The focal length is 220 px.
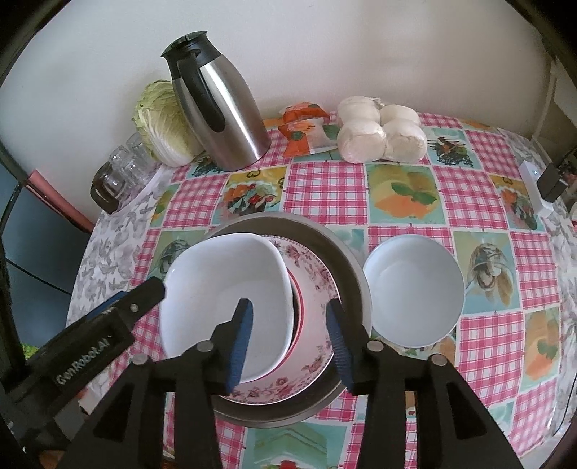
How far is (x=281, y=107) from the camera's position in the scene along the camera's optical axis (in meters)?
0.456

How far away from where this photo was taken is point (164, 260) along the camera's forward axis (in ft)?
1.152

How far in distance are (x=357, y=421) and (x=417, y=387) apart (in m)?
0.189

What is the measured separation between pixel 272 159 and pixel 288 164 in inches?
1.63

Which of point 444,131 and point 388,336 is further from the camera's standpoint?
point 444,131

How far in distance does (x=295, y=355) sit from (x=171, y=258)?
0.886ft

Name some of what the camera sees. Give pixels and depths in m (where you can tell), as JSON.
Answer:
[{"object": "white power strip", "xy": [534, 188]}, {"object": "red-rimmed dish", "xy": [296, 307]}, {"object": "grey metal pan", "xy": [348, 260], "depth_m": 0.211}, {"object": "floral plate", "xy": [317, 289], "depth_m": 0.226}, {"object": "round white bowl", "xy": [411, 289], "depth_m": 0.209}, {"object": "white square bowl", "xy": [224, 289], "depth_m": 0.190}]

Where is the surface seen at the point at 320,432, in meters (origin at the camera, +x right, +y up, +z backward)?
(0.038, -0.210, -0.185)

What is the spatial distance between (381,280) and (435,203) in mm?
160

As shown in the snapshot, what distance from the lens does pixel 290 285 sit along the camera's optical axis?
5.49 inches

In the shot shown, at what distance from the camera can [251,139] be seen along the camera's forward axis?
36.4 centimetres

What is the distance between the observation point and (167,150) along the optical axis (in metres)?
0.383

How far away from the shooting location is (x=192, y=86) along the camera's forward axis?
21.1cm

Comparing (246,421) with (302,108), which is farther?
(302,108)

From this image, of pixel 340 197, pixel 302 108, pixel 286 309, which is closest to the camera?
pixel 286 309

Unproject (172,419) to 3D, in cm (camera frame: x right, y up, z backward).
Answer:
(-16.9, -25.1, -21.9)

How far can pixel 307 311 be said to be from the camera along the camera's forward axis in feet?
0.744

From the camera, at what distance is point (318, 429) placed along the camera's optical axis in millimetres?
188
